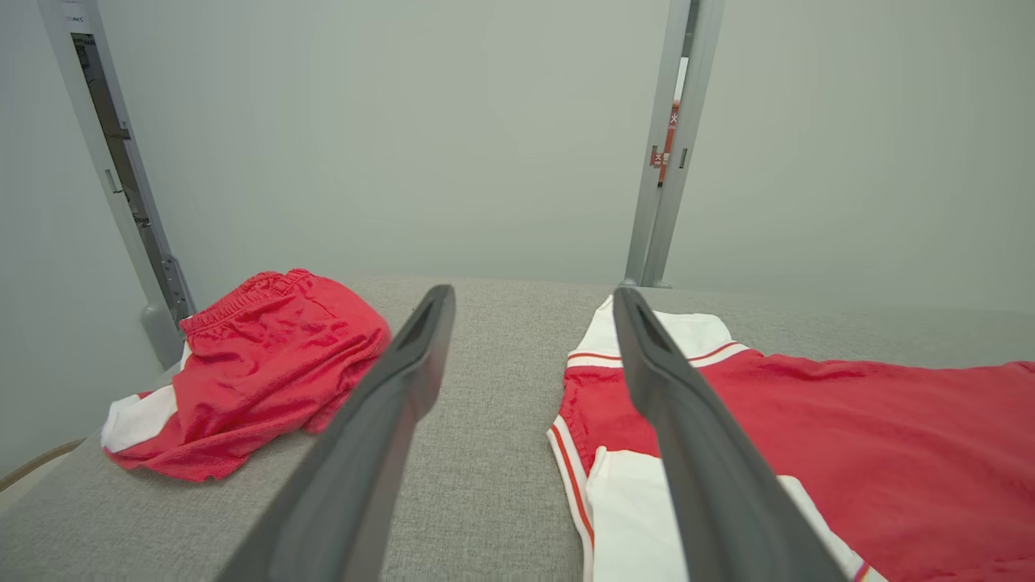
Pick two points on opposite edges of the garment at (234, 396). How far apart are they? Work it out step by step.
Actual size ≈ 19.8 cm
Endpoints: (168, 475), (332, 280)
Size in pixels = √((332 − 168)² + (475 − 280)²) = 255 px
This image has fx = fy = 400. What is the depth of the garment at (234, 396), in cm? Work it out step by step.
Depth = focal length × actual size ÷ size in pixels = 400 × 19.8 ÷ 255 = 31.1 cm
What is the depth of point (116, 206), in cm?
55.8
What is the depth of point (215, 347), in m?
0.317
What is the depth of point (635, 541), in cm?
19.3
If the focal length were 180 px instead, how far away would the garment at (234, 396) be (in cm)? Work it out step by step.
Depth = focal length × actual size ÷ size in pixels = 180 × 19.8 ÷ 255 = 14.0 cm
